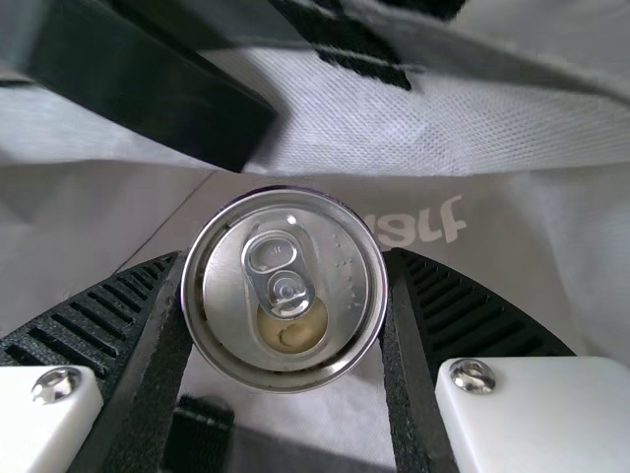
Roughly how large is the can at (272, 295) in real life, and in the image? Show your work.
Actual span ≈ 5.3 cm
Edges: (192, 336), (376, 243)
Span in the image = √((376 - 192)² + (336 - 243)²) = 206 px
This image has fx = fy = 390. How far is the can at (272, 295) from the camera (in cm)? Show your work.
Depth = focal length · actual span / span in the image = 390 · 5.3 / 206 = 10.0 cm
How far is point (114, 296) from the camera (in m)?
0.093
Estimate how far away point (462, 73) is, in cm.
9.6
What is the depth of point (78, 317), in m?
0.083
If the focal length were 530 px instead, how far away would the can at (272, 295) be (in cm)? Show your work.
Depth = focal length · actual span / span in the image = 530 · 5.3 / 206 = 13.6 cm
